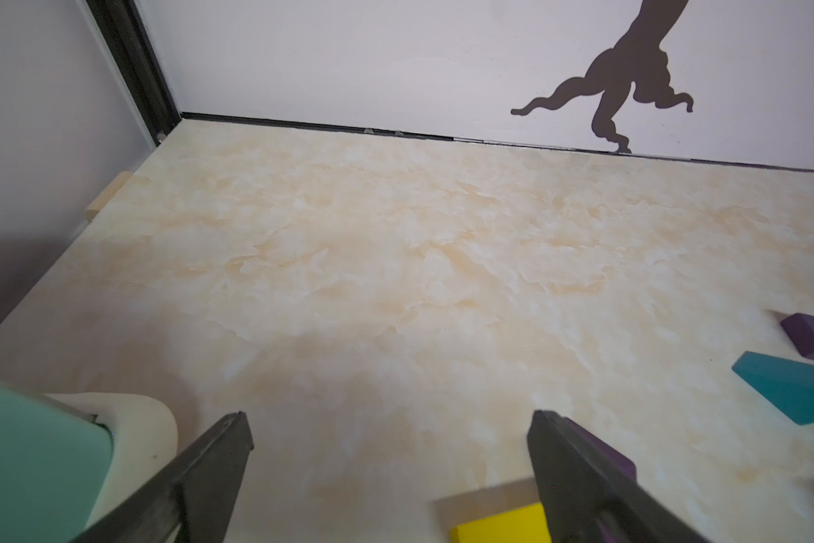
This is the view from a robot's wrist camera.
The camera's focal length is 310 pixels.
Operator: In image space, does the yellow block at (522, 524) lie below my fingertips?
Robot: Yes
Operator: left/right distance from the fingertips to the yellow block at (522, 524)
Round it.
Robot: Right: 6 centimeters
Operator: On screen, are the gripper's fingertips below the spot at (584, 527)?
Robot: No
